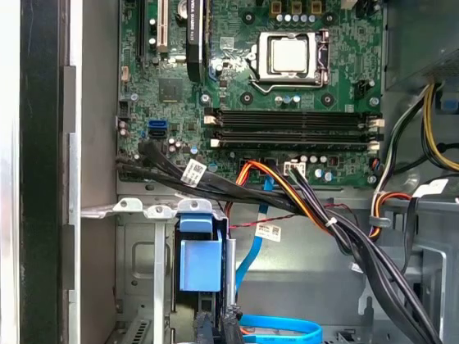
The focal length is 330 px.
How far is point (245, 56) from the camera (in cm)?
30.0
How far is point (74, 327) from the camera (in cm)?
15.8
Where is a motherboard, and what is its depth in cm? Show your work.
Pixel: (232, 82)
Edge pixels: (120, 93), (380, 93)
Apparent span = 380 − 120 = 260 px
Physical span ≈ 24.3 cm
Depth = focal length × physical span / apparent span = 330 × 24.3 / 260 = 30.8 cm
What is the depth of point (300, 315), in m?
0.325
